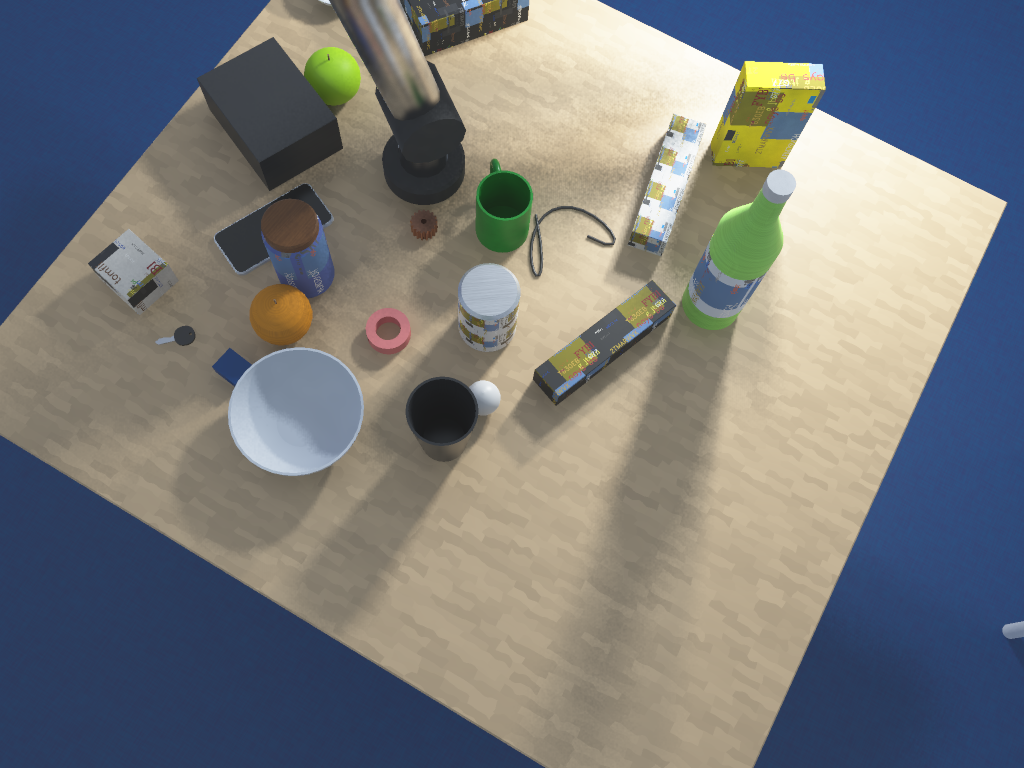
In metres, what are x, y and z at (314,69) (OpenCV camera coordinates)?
(-0.261, -0.416, 1.288)

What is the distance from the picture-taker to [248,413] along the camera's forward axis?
117.3 cm

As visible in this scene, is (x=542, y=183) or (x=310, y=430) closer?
(x=310, y=430)

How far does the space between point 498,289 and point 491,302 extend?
0.061 feet

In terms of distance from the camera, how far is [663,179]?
1.286 meters

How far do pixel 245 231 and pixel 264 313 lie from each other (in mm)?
159

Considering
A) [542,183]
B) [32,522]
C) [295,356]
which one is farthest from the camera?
[32,522]

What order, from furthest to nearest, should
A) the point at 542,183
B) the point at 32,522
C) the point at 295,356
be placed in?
the point at 32,522, the point at 542,183, the point at 295,356

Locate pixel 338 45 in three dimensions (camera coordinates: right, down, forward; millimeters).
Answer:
(-246, -479, 1379)

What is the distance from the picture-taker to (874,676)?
73.67 inches

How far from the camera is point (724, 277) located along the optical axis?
3.695 feet

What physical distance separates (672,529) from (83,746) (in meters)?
1.235

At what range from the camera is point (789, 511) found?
1.186 metres

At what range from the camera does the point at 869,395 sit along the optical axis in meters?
1.241

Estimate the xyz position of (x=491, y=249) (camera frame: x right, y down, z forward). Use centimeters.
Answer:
(-2.7, -17.7, 128.1)

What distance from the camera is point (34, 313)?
1225mm

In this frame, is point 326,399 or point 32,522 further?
point 32,522

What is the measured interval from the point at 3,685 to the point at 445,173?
50.97 inches

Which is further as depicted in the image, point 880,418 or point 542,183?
point 542,183

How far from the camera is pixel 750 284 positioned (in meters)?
1.133

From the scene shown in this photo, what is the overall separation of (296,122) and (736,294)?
1.961ft

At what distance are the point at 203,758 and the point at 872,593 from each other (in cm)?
130.8

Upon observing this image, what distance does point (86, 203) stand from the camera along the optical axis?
6.976ft
